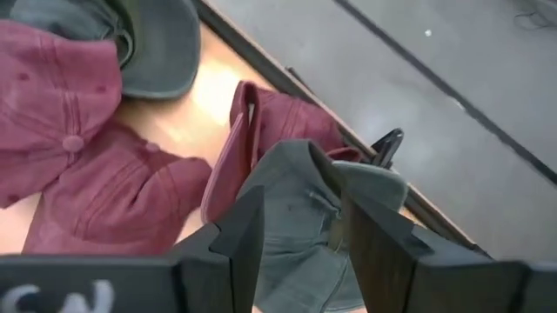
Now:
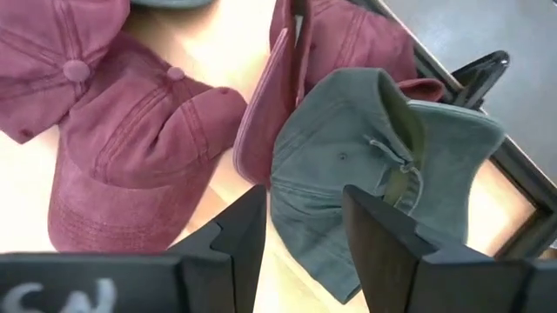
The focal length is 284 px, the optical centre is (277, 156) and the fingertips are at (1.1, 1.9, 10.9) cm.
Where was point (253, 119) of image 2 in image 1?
[217, 180]
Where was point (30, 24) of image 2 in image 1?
[43, 110]
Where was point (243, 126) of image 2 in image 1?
[209, 186]
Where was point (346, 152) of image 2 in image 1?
[292, 204]
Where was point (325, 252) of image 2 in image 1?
[282, 295]
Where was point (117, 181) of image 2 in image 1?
[96, 235]
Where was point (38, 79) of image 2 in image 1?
[37, 151]
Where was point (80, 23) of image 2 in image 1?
[82, 109]
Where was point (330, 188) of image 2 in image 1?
[281, 235]
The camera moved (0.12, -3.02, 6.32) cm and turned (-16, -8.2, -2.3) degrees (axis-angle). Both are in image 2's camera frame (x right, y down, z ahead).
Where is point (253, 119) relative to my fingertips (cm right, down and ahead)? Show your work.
Same point in image 1: (217, 180)
Lens distortion: small
Corrected for the turn = (217, 180) rotated by (16, 8.2, 2.3) degrees = (259, 98)
Shift in y = 98 − 119 = -21 px
Pixels from centre = 98 − 156 = -58 px
Depth = (focal length × move down − pixels from centre × move ahead) / shift = (284 × (-3.02) − (-58) × 6.32) / (-21) = (-857.68 − (-366.56)) / (-21) = -491.12 / (-21) = 23.4 cm
Right of the camera = (x − centre x) × depth / focal length = (253 − 277) × 23.4 / 284 = -2.0 cm
Down from the camera = (y − centre y) × depth / focal length = (119 − 156) × 23.4 / 284 = -3.0 cm
Offset = (right, down, depth) − fingertips = (-2.0, -3.0, 23.4) − (1.1, 1.9, 10.9) = (-3.1, -4.9, 12.5) cm
Would the fingertips close on that exact spot? no
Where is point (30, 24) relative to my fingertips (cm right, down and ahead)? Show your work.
Same point in image 1: (43, 110)
Lens distortion: small
Corrected for the turn = (43, 110) rotated by (16, 8.2, 2.3) degrees = (91, 23)
Shift in x = 91 − 30 = 61 px
Pixels from centre = 91 − 277 = -186 px
Depth = (focal length × move right − pixels from centre × move ahead) / shift = (284 × 0.12 − (-186) × 6.32) / 61 = (34.08 − (-1175.52)) / 61 = 1209.6 / 61 = 19.8 cm
Right of the camera ≈ -17.4 cm
Down from the camera ≈ -9.3 cm
Offset = (right, down, depth) − fingertips = (-17.4, -9.3, 19.8) − (1.1, 1.9, 10.9) = (-18.5, -11.2, 8.9) cm
Would the fingertips close on that exact spot? no
